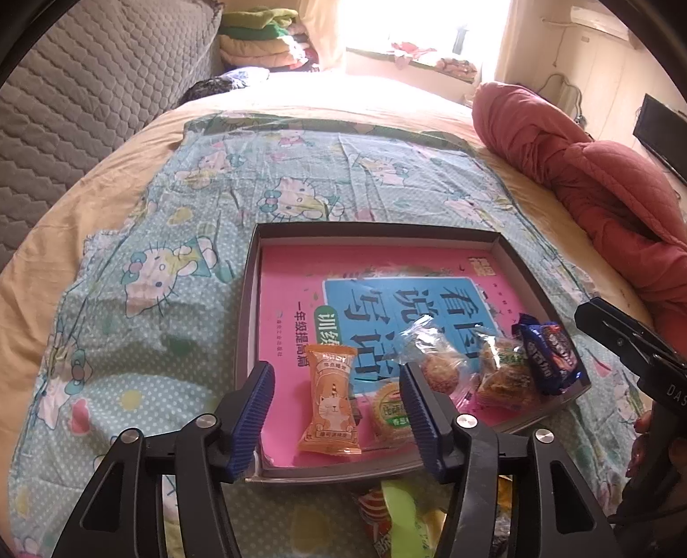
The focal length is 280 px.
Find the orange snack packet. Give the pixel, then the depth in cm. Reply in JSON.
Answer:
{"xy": [331, 401], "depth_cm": 15.6}

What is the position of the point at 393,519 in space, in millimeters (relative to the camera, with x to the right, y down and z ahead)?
(26, 121, 98)

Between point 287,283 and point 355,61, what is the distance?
2.724 meters

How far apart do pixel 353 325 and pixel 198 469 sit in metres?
0.182

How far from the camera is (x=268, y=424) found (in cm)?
15.4

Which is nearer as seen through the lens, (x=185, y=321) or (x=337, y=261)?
(x=185, y=321)

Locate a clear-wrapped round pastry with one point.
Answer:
(434,363)

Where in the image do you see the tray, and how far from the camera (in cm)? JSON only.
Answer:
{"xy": [252, 303], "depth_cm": 21.2}

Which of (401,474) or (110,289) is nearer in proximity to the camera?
(401,474)

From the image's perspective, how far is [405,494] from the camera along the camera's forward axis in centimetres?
11.6

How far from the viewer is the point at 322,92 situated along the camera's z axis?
87.1 centimetres

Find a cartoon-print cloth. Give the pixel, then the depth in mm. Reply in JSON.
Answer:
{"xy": [176, 276], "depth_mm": 225}

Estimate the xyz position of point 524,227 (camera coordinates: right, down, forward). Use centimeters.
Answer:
(32.9, -9.9, 41.7)

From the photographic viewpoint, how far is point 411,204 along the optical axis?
38.0 cm

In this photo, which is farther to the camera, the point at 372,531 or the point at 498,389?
the point at 498,389

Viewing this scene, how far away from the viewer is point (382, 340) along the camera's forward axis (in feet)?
0.715

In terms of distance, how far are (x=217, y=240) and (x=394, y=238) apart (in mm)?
193

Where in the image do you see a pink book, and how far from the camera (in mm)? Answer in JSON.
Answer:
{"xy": [292, 276], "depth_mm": 251}

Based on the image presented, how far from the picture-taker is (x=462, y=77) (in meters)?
2.142

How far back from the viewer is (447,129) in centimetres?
75.7

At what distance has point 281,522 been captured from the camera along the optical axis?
113 millimetres

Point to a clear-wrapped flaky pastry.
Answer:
[501,375]
